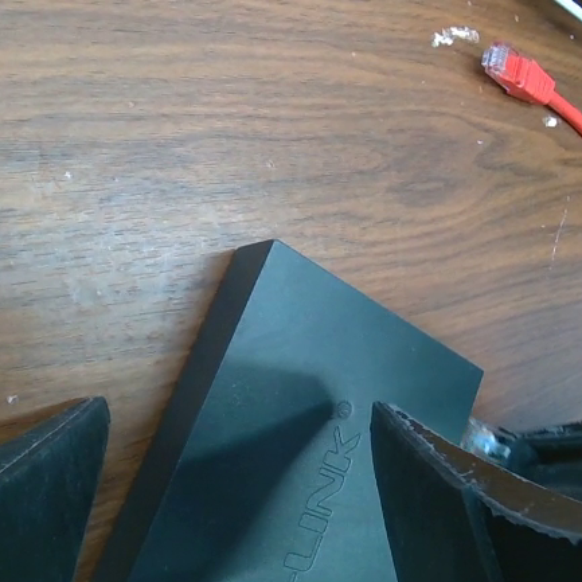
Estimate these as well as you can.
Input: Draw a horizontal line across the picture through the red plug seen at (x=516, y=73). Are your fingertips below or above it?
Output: below
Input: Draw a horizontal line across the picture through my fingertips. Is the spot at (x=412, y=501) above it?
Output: no
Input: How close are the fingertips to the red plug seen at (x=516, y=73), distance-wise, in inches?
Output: approx. 7.4 inches
